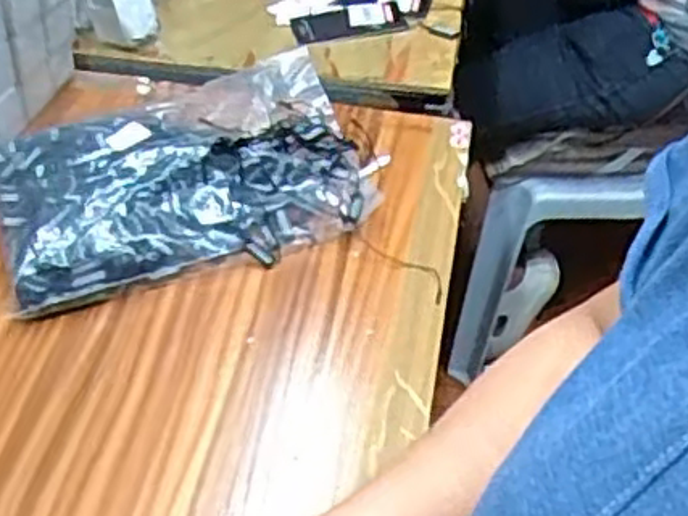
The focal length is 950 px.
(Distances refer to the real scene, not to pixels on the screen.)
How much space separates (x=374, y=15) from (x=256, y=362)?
0.437 m

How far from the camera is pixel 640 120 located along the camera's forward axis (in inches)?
53.52

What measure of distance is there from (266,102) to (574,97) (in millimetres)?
641

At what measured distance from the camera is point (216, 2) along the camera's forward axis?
3.177ft

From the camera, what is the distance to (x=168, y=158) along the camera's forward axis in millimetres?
717

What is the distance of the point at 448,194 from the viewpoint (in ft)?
2.534

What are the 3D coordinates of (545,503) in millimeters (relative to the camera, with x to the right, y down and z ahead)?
(50, 60, 234)

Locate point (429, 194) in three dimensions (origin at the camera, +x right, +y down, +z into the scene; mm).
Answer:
(68, -51, 764)

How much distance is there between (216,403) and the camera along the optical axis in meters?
0.631

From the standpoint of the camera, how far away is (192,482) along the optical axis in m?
0.583

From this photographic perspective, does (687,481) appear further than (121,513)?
No

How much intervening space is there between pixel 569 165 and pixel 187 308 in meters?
0.956

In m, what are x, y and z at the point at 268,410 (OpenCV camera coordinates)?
(-0.050, 0.100, 0.624)

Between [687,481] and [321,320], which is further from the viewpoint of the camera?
[321,320]

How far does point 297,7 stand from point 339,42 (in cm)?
8.1

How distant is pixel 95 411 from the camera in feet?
2.052

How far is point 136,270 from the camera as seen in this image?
0.683m

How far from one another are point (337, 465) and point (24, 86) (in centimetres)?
43.5

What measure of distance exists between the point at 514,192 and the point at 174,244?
3.017ft

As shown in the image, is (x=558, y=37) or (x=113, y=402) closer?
(x=113, y=402)

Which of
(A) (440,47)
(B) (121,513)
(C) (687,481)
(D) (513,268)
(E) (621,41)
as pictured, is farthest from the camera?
(D) (513,268)

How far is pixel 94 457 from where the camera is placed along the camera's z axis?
0.598 m

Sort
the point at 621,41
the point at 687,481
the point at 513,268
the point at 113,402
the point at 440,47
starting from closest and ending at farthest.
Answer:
the point at 687,481 < the point at 113,402 < the point at 440,47 < the point at 621,41 < the point at 513,268
